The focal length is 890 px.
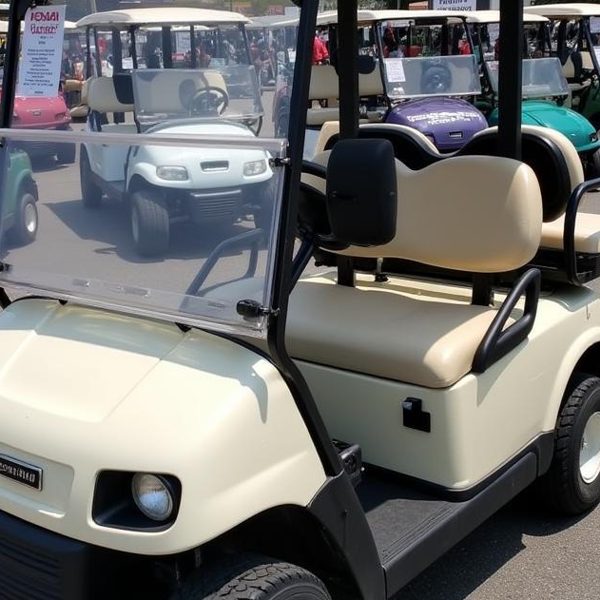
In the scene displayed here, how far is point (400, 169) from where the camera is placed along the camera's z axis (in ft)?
10.5

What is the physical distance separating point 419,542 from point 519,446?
62cm

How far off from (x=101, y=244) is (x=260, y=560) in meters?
0.86

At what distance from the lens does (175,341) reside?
203cm

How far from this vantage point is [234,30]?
2074 mm

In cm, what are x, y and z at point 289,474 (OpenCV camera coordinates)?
(-2, 38, 194)

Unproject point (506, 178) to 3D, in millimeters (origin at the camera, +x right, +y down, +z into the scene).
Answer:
(647, -382, 2814)

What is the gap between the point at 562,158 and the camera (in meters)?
3.16

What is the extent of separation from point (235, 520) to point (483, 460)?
1010 mm

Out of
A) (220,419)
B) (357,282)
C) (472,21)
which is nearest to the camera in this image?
(220,419)

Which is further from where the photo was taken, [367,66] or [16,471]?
[367,66]

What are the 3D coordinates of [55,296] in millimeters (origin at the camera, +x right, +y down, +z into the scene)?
(-629, -10, 2254)

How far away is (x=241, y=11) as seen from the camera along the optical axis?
205cm

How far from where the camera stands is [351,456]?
2.24 m

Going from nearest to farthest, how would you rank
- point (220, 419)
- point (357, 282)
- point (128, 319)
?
point (220, 419) → point (128, 319) → point (357, 282)

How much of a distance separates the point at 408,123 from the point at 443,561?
660cm

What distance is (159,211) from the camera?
205cm

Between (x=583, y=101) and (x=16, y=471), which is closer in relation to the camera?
(x=16, y=471)

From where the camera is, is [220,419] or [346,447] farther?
[346,447]

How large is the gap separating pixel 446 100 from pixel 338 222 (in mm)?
8352

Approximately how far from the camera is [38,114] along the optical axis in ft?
7.75

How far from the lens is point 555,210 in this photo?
10.5 feet

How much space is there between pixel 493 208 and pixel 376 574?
4.11 feet
